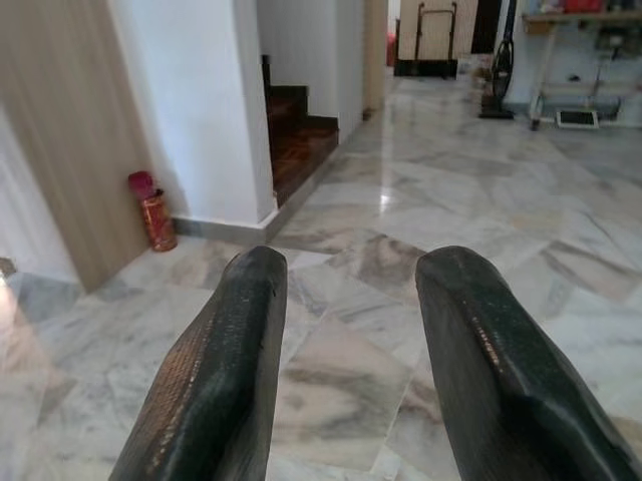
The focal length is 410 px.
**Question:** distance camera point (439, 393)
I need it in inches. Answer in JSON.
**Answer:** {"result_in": 3.6}

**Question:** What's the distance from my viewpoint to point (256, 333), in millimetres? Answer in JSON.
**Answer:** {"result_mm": 65}

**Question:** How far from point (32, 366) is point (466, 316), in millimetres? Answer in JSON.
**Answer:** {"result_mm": 1377}

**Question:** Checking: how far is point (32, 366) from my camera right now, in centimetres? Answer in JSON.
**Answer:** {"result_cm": 111.5}

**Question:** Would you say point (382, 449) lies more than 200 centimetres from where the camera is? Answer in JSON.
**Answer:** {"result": false}

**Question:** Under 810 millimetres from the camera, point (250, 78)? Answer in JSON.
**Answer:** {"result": false}

